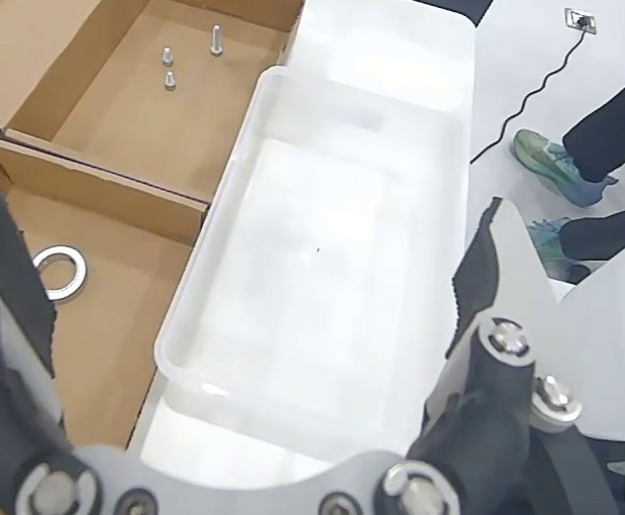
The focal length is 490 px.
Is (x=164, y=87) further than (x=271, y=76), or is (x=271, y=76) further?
(x=164, y=87)

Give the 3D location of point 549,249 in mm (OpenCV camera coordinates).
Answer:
(592, -24, 1312)

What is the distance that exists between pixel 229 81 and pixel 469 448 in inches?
21.18

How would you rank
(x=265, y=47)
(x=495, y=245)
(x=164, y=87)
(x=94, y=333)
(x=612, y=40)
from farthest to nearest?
1. (x=612, y=40)
2. (x=265, y=47)
3. (x=164, y=87)
4. (x=94, y=333)
5. (x=495, y=245)

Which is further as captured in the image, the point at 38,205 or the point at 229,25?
the point at 229,25

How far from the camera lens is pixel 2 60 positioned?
43.2 centimetres

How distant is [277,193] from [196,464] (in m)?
0.255

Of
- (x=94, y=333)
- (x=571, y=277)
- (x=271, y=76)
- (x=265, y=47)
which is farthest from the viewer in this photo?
(x=571, y=277)

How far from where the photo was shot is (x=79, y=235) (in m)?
0.434

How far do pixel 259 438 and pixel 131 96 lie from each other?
37.8 cm

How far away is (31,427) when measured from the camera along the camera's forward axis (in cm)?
7.0

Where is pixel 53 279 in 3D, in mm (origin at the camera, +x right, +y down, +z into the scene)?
(-231, 22, 411)

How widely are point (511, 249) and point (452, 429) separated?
44 mm

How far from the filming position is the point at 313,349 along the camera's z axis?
44.3 centimetres

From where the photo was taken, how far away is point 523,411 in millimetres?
83

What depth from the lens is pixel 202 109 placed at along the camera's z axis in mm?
522

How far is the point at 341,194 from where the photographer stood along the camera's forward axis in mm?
516

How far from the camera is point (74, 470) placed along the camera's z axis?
6.3cm

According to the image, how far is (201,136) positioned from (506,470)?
48.0 cm

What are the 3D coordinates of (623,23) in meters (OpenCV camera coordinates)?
(1.317, -0.977, 2.050)

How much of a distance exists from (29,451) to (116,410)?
352 mm

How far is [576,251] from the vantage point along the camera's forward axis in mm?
1261
